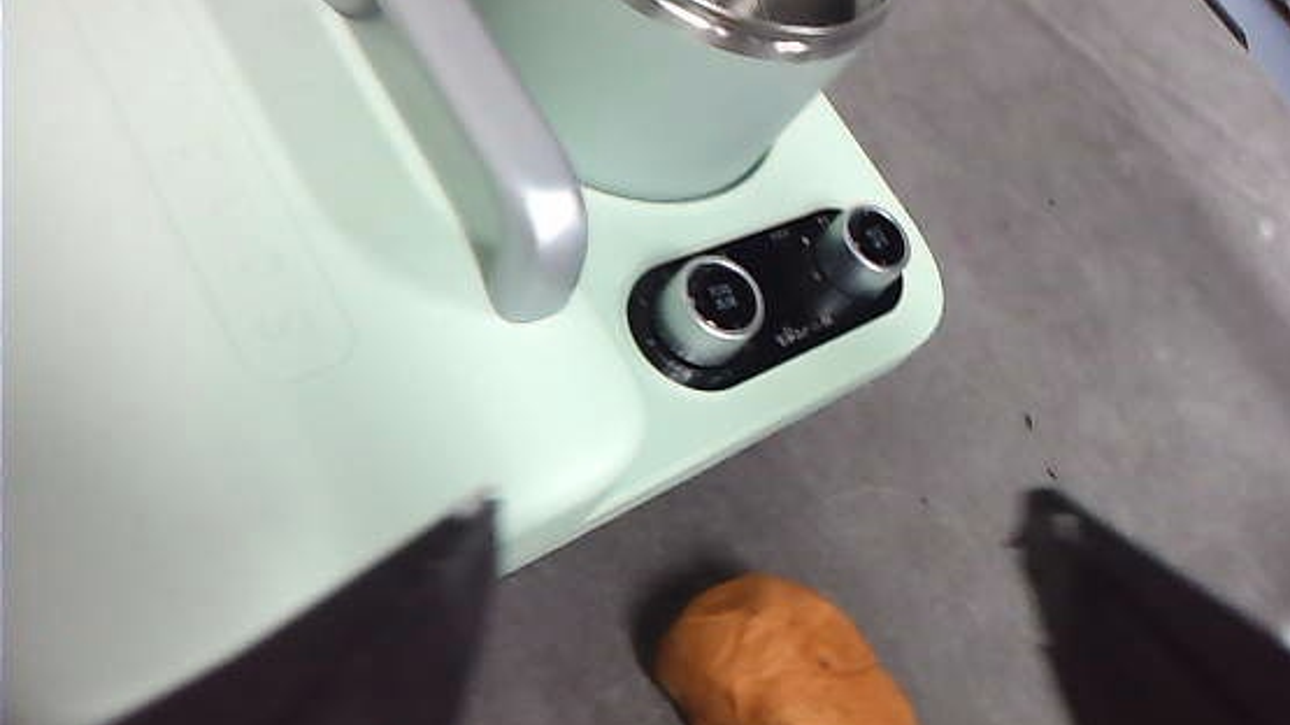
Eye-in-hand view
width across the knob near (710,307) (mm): 37
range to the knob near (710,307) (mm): 345
